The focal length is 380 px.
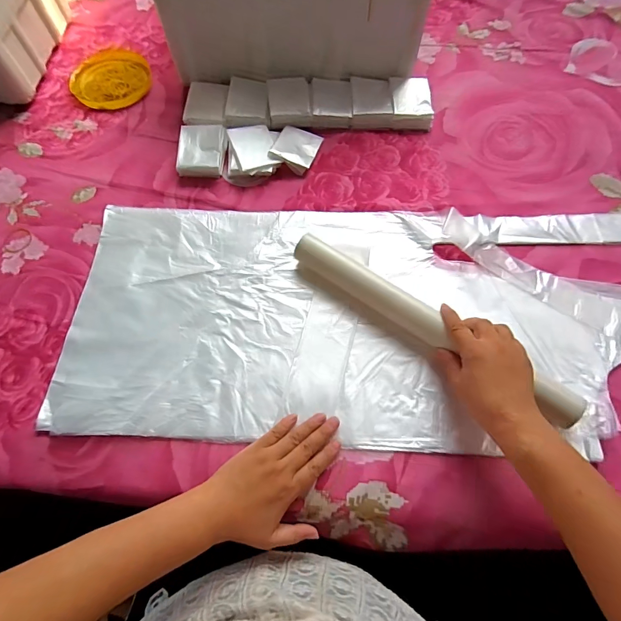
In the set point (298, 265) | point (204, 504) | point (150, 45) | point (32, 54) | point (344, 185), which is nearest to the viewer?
point (204, 504)

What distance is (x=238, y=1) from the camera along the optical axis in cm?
52.2

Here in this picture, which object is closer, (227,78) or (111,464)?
(111,464)

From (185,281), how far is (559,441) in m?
0.440

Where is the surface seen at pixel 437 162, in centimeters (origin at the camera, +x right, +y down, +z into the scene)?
(19.1, -22.4, 57.5)

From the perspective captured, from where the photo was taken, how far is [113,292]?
0.490 metres

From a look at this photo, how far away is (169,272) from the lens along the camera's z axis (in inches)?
19.83

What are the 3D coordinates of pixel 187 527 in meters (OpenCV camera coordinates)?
(-0.110, 0.193, 0.339)

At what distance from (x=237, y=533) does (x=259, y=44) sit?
644 millimetres

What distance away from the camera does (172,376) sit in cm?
44.3

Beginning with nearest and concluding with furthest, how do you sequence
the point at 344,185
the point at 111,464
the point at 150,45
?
the point at 111,464 → the point at 344,185 → the point at 150,45

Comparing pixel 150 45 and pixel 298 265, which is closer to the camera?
pixel 298 265

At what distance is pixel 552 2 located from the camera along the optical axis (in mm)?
723

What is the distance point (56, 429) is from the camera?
1.389 feet

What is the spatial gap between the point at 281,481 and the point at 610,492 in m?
0.278

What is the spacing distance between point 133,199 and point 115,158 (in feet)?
0.298

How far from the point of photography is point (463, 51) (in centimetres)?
67.4

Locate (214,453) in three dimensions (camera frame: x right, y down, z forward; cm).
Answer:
(-10.5, 15.7, 41.7)

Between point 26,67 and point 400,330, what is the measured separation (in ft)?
2.377

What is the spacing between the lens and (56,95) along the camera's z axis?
640mm

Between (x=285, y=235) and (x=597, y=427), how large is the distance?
1.384 feet

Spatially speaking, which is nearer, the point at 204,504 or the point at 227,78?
the point at 204,504

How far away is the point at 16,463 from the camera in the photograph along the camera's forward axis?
1.361 feet
